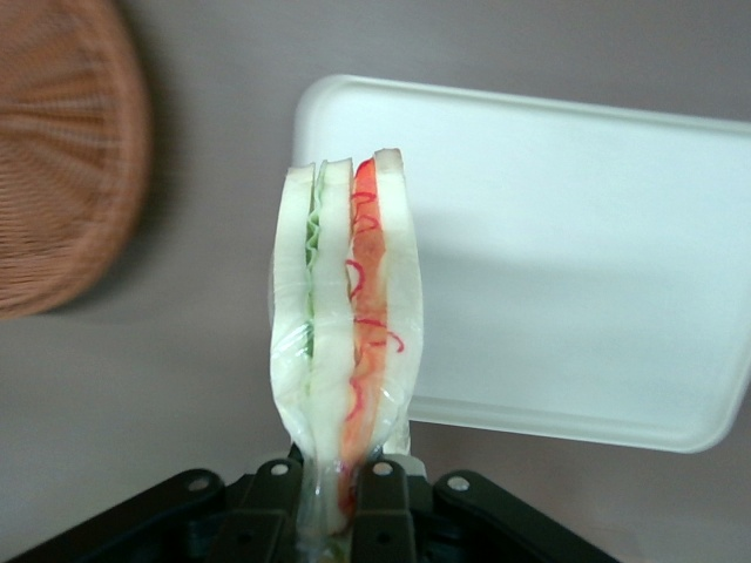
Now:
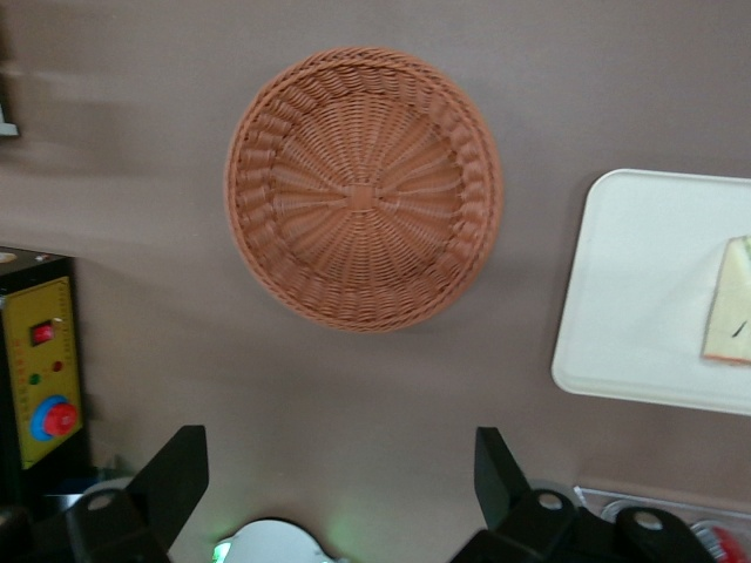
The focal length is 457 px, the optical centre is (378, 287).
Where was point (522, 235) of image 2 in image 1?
[225, 176]
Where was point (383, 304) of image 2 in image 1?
[14, 278]
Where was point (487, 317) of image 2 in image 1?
[195, 298]
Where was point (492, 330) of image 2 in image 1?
[205, 316]
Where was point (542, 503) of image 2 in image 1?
on the gripper
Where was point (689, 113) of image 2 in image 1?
out of view
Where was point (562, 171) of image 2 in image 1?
[269, 79]
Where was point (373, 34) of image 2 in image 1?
out of view
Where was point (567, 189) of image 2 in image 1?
[279, 106]
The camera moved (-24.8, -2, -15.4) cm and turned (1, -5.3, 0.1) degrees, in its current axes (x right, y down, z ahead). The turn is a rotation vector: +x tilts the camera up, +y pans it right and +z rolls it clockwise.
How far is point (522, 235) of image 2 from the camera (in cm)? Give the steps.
Match in image 1: (225, 176)
Lens distortion: small
Corrected for the turn = (225, 176) rotated by (-1, 5.3, -0.1) degrees = (271, 187)
Shift in x = 271 − 522 = -251 px
Pixels from centre = 271 − 378 = -107 px
Depth = (focal length × move right − pixels from centre × move ahead) ÷ shift = (457 × (-24.8) − (-107) × (-15.4)) ÷ (-251) = (-11333.6 − 1647.8) ÷ (-251) = -12981.4 ÷ (-251) = 51.7 cm
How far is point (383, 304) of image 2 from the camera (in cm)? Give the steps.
Match in image 1: (14, 278)
Lens distortion: small
Corrected for the turn = (14, 278) rotated by (-1, 5.3, -0.1) degrees = (79, 287)
Shift in x = 79 − 383 = -304 px
Pixels from centre = 79 − 378 = -299 px
Depth = (focal length × move right − pixels from centre × move ahead) ÷ shift = (457 × (-24.8) − (-299) × (-15.4)) ÷ (-304) = (-11333.6 − 4604.6) ÷ (-304) = -15938.2 ÷ (-304) = 52.4 cm
